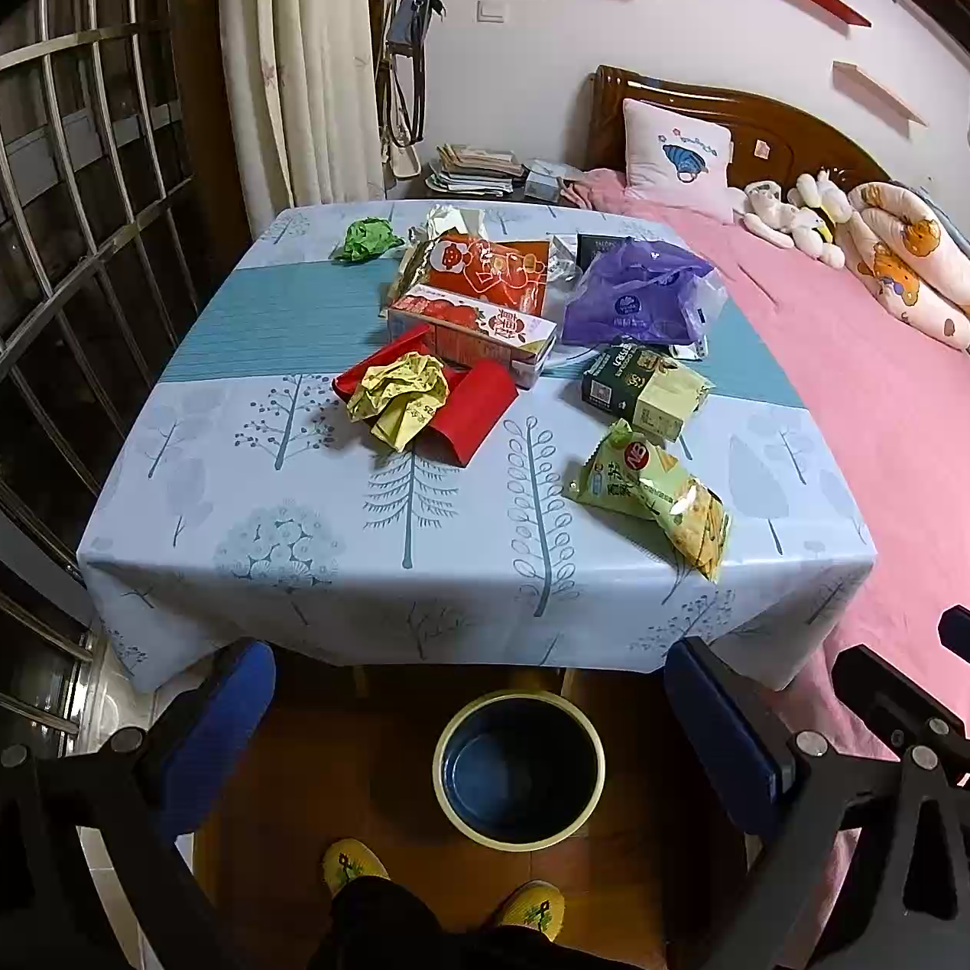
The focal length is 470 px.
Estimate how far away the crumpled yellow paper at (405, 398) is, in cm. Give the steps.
Real size ≈ 5.3 cm
Opposite edges: (370, 368), (430, 420)
Size in pixels = sqrt((430 - 370)^2 + (420 - 368)^2) = 79 px
Distance = focal length * real size / size in pixels = 470 * 5.3 / 79 = 31.5 cm
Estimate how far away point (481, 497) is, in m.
0.312
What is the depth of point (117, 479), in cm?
31.0
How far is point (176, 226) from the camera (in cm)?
65.2
